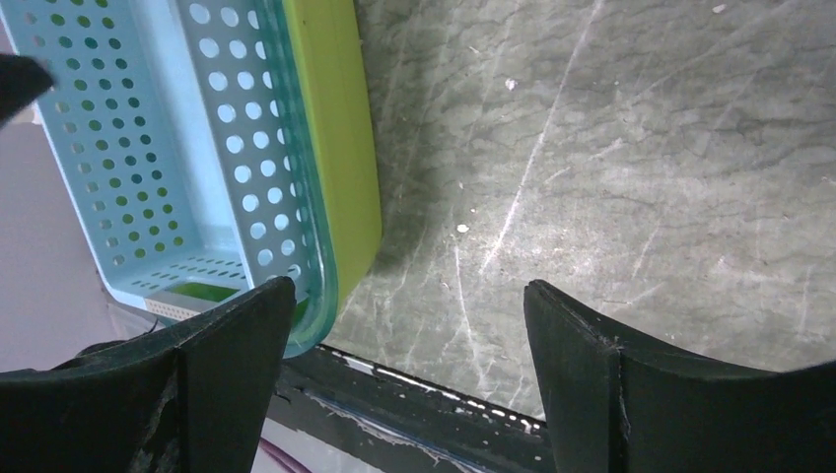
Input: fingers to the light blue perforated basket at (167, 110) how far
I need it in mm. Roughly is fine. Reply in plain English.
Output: I'd put it at 322 mm.
